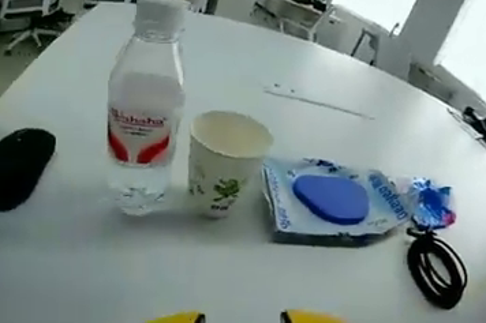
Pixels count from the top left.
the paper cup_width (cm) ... 5.4
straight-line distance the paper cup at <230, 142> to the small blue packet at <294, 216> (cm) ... 10.2
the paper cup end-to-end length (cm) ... 9.4
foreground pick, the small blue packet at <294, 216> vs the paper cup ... paper cup
